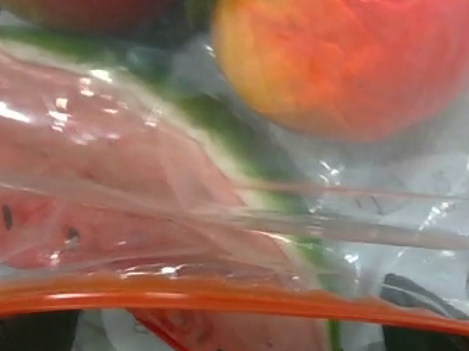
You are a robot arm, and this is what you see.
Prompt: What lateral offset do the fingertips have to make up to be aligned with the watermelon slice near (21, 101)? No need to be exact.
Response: Maybe 5 cm left.

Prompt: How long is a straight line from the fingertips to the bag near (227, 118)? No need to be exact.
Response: Estimated at 5 cm.

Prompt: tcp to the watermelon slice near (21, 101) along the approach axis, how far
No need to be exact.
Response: Estimated 2 cm.

